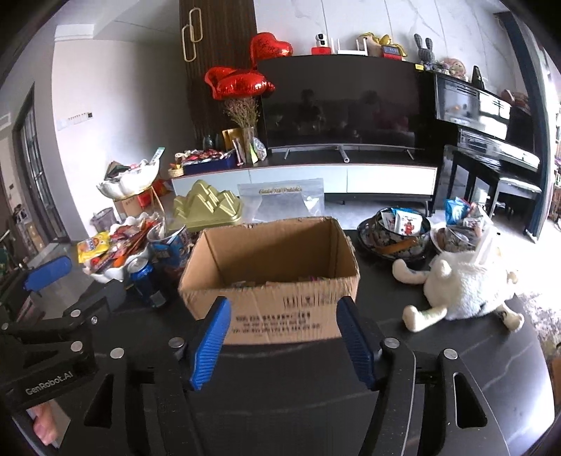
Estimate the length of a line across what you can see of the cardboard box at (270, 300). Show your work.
True size ≈ 20.1 cm
Edges: (263, 223), (274, 343)
Size in pixels = sqrt((274 - 263)^2 + (343 - 223)^2) = 121 px
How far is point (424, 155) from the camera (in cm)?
132.7
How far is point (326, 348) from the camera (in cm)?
32.0
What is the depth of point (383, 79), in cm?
108.9
